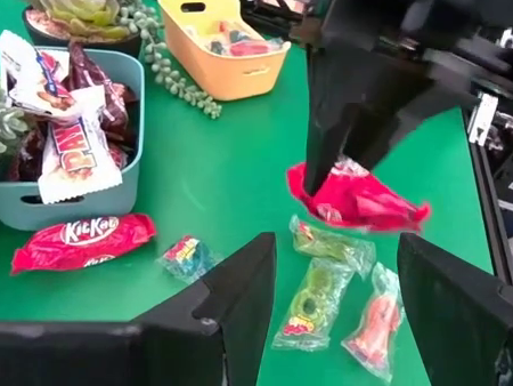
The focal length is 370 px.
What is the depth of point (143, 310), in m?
0.232
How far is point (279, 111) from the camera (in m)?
0.412
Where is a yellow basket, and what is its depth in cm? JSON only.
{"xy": [234, 78], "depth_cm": 37.9}
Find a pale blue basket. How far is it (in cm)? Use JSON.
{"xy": [6, 196], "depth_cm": 21.2}
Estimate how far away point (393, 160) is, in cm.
39.7
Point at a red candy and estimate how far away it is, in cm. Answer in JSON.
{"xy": [74, 244], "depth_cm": 22.6}
